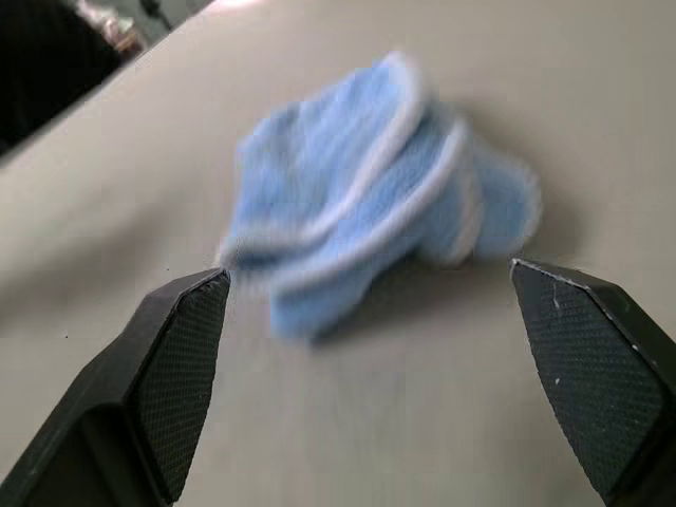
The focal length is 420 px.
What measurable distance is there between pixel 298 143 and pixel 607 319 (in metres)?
0.181

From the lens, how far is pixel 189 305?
0.076 m

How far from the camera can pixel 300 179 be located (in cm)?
20.1

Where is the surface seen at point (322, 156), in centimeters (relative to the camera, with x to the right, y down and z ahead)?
(-0.5, -4.6, 20.1)

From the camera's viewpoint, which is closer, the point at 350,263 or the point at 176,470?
the point at 176,470

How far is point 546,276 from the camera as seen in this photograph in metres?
0.087

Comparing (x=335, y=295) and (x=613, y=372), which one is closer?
(x=613, y=372)

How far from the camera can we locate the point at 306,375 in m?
0.167

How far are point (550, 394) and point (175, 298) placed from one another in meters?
0.077

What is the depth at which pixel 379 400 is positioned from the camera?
0.486 feet

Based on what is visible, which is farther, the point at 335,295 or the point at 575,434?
the point at 335,295

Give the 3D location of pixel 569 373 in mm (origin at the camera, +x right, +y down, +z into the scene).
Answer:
(45, 23, 78)

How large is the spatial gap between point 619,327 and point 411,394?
0.288ft

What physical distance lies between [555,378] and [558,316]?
0.51 inches

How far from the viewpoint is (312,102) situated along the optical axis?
0.786ft

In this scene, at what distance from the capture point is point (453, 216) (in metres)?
0.150

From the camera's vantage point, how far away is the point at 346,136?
7.79 inches

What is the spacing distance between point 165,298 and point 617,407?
0.078 m

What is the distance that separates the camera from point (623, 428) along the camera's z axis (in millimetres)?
64

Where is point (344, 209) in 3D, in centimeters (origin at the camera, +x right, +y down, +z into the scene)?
(0.5, -1.7, 16.5)
